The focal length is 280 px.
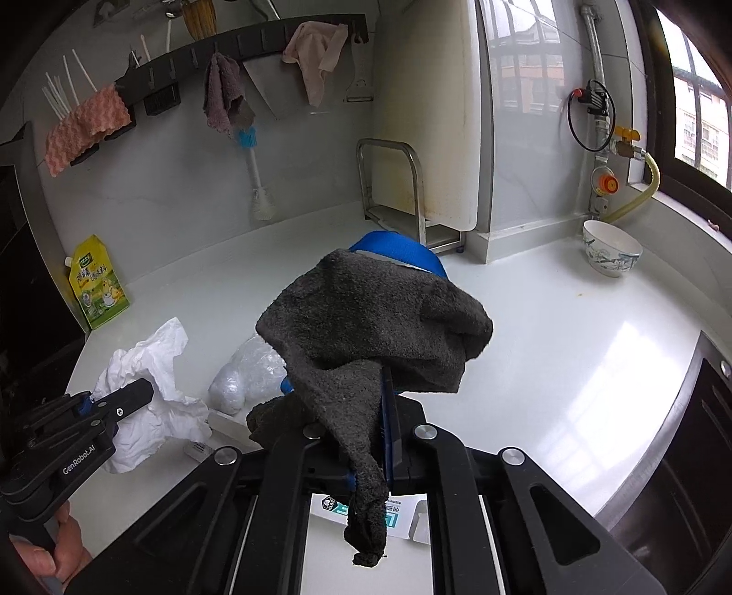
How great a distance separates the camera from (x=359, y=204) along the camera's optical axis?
0.54 metres

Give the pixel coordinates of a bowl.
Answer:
(610, 248)

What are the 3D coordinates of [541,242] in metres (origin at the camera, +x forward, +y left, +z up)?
(0.404, -0.296, 0.118)

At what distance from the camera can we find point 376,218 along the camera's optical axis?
50.0 centimetres

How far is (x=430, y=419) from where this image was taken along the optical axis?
0.21 m

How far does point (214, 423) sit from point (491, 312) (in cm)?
30.8

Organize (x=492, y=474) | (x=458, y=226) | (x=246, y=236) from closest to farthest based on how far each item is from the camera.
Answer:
(x=492, y=474) < (x=458, y=226) < (x=246, y=236)

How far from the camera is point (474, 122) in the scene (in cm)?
22.9

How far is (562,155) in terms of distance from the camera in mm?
330

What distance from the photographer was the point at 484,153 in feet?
0.99

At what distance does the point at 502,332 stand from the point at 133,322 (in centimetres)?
58.0

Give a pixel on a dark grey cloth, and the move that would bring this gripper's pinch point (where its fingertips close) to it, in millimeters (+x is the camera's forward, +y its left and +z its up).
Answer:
(374, 329), offset (-20, -2, 30)

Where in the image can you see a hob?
[686,435]

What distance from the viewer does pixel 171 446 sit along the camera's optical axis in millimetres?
204

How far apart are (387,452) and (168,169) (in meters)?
0.55

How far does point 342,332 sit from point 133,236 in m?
0.55

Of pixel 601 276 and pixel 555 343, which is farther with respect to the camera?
pixel 601 276

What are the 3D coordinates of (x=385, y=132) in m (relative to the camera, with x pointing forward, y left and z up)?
(0.383, -0.029, 0.286)

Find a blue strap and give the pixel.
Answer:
(397, 248)

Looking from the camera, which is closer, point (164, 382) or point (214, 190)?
point (164, 382)

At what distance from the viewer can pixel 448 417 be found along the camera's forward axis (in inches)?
8.42
